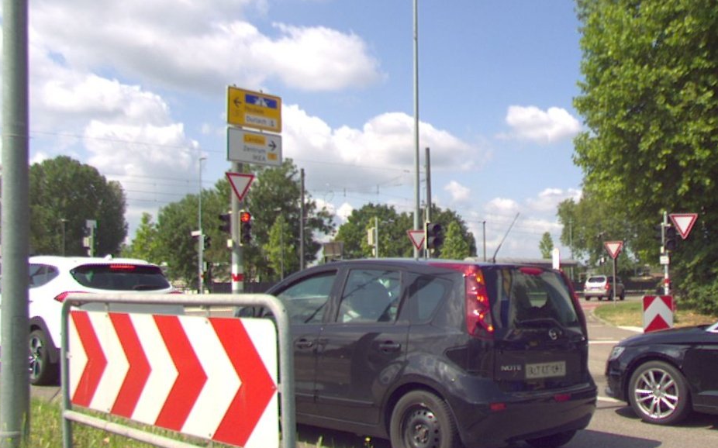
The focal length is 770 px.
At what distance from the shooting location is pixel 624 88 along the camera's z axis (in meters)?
25.6

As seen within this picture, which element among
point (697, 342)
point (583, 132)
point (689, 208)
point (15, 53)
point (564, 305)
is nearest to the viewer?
point (564, 305)

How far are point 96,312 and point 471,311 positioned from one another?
21.1ft

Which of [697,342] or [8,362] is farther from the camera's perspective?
[8,362]

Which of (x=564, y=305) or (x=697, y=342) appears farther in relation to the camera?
(x=697, y=342)

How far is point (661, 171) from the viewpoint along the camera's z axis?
28.4 m

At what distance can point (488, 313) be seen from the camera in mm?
5111

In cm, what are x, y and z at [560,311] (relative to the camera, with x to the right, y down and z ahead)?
(144, 60, 537)

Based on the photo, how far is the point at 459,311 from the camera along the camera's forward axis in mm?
4996

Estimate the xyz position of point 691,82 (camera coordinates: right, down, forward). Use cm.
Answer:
(1132, -470, 2542)

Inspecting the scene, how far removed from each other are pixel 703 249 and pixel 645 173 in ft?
11.0

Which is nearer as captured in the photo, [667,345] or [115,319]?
[667,345]

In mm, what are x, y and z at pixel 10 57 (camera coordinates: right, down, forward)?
(-2455, -1148, 5910)

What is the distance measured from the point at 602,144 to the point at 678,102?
17.9ft

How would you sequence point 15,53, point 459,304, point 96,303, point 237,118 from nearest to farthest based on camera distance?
point 459,304 < point 15,53 < point 96,303 < point 237,118

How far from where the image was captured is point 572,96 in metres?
26.7

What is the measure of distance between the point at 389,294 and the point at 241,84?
51.1 feet

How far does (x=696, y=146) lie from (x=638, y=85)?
9.46 ft

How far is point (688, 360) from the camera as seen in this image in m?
6.92

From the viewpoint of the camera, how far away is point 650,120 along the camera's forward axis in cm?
2872

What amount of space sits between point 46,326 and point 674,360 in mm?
7522

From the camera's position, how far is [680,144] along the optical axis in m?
25.2

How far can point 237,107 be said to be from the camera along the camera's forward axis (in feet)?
66.2
